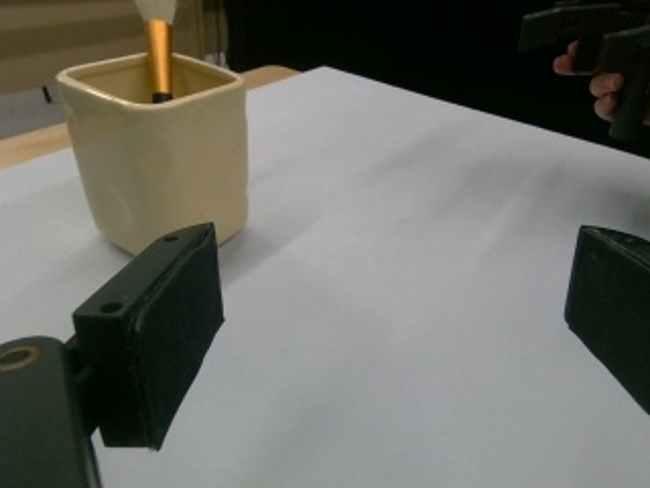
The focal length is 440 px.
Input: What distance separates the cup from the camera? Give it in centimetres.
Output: 23.7
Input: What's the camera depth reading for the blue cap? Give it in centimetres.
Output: Not in view
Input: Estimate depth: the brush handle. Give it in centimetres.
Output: 28.7
